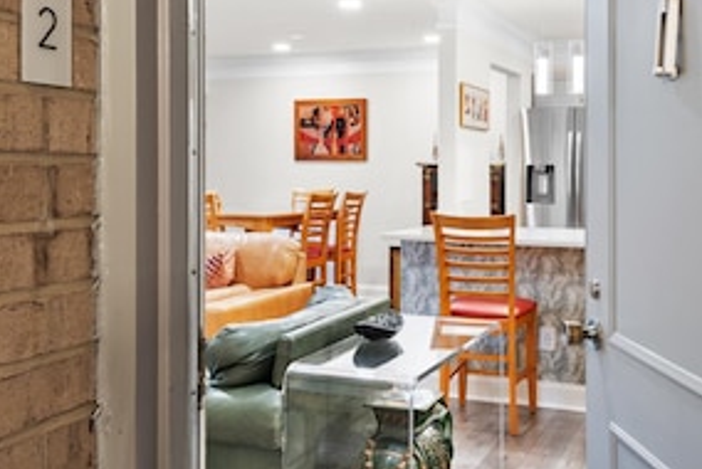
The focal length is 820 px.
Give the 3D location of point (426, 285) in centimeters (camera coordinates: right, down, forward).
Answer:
(45, 29, 477)

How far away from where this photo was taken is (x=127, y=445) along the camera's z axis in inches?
40.9

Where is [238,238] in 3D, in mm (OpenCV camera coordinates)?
(-701, 19, 5179)

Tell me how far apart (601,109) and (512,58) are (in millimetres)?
5646

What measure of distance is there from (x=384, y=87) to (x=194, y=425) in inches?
291

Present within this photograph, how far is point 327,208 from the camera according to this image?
6.44m

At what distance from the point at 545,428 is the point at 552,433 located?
0.08 meters

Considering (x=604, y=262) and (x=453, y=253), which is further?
(x=453, y=253)

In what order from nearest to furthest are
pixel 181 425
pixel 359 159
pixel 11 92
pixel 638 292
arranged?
pixel 11 92 < pixel 181 425 < pixel 638 292 < pixel 359 159

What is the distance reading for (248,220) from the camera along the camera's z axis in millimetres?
6305

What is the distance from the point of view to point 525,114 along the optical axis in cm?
750

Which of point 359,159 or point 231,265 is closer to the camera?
point 231,265

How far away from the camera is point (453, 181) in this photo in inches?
236

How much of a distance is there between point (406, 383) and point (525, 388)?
2.52m

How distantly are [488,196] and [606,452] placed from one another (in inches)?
210

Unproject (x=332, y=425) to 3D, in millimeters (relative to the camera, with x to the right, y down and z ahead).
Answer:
(-51, 568, 2450)

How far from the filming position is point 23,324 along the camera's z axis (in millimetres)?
910

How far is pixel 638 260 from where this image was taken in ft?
4.85

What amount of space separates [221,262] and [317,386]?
274 centimetres

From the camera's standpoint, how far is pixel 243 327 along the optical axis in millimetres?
2613

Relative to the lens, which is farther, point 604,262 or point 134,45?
point 604,262

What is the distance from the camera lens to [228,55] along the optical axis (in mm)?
8575

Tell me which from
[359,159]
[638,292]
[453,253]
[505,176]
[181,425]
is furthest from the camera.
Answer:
[359,159]
